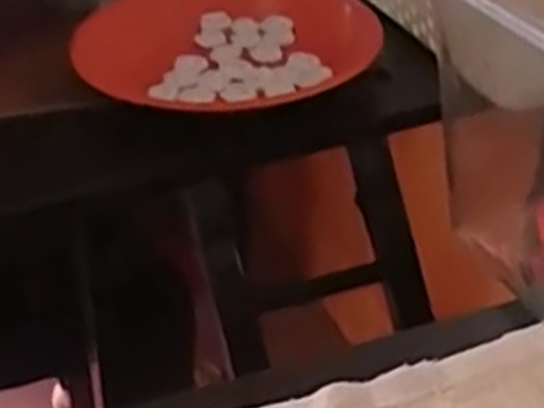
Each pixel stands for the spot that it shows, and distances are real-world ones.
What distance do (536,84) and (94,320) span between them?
40.2cm

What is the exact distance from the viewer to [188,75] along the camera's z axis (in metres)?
0.657

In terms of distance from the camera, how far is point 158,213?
0.762m

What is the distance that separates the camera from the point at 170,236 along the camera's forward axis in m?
0.786

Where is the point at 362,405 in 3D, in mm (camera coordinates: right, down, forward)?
(36, 81, 422)

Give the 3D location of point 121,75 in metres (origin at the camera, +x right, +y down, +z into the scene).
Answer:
(-0.092, -0.078, 0.628)

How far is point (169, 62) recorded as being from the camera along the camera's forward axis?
66.5 centimetres

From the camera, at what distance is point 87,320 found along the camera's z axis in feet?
2.749

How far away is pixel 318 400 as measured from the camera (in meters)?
0.424

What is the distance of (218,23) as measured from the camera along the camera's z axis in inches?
28.29

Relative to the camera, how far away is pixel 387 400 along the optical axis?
425 millimetres

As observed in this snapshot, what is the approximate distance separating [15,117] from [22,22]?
7.1 cm

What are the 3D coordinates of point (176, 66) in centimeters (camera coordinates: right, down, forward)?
(-6.1, -8.8, 66.1)

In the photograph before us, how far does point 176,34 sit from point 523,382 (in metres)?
0.359

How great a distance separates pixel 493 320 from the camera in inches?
18.19
